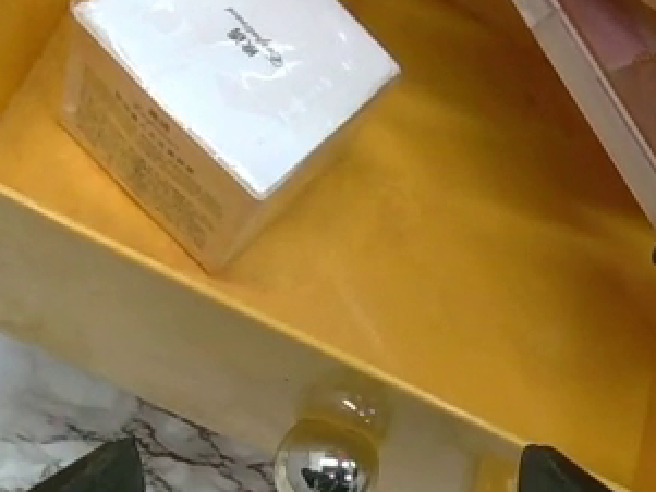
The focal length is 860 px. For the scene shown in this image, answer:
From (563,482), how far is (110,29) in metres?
0.14

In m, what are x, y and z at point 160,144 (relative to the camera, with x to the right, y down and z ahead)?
(-0.038, -0.022, 0.201)

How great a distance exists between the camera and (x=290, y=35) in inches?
8.20

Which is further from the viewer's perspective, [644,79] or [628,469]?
[628,469]

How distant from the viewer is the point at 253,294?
0.23 meters

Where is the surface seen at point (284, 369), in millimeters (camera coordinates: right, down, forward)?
(-9, 25, 169)

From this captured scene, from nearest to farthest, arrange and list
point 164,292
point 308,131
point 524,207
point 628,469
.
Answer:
point 164,292 → point 308,131 → point 628,469 → point 524,207

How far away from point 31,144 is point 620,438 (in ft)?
0.62

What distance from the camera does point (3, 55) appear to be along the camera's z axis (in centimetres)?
20.8

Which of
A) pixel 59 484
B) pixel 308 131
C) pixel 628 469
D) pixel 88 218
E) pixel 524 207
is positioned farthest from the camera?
pixel 524 207

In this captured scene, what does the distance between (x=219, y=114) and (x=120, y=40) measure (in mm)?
26

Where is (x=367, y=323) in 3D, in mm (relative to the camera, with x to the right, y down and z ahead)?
(11, 22, 241)

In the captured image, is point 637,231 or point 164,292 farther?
point 637,231

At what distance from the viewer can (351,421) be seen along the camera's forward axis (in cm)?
18.0

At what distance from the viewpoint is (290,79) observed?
20.4 cm

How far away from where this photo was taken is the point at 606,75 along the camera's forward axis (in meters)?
0.20

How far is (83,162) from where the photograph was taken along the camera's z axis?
22.9cm

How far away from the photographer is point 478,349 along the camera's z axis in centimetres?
24.9

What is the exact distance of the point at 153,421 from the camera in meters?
0.31

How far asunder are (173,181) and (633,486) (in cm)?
16.1

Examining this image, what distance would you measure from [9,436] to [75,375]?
30 millimetres

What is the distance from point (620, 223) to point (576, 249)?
0.02 m

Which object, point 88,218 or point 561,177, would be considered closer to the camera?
point 88,218
